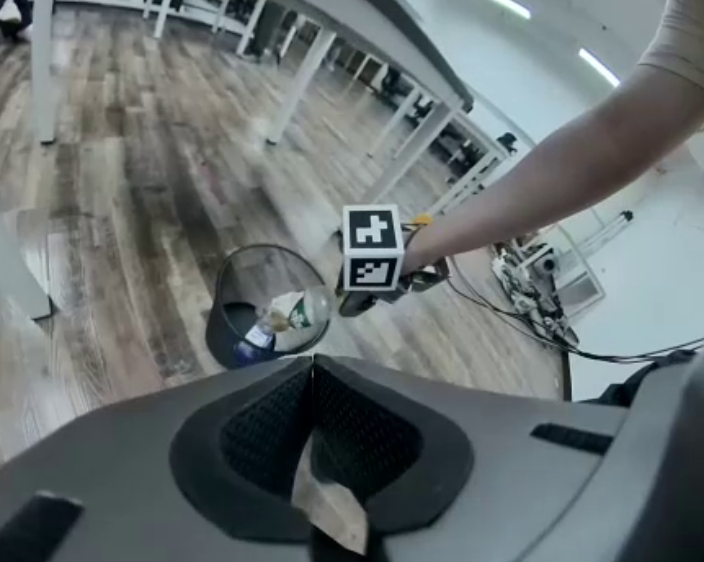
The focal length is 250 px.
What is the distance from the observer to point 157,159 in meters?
0.70

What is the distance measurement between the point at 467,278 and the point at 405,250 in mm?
1685

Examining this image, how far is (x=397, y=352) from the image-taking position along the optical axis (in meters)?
0.99

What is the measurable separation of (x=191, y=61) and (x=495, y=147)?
2.38 m

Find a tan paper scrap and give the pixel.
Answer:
(330, 513)

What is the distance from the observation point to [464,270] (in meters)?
1.85

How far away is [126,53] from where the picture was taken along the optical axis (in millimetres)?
806

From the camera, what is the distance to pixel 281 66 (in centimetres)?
229.7

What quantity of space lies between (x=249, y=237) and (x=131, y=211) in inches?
16.00

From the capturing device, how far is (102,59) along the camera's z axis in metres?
0.66

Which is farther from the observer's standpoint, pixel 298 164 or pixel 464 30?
pixel 464 30

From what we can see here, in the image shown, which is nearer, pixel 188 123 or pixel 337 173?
pixel 188 123

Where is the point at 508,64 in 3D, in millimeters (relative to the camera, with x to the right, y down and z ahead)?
(3328, -4016, 3462)

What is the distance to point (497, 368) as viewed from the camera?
1427mm

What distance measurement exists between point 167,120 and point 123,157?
14.97 inches

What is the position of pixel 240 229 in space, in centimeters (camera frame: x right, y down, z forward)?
(-39.2, -17.7, 80.8)

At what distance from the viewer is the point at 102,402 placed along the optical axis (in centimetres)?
35.2

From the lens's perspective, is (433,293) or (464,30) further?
(464,30)
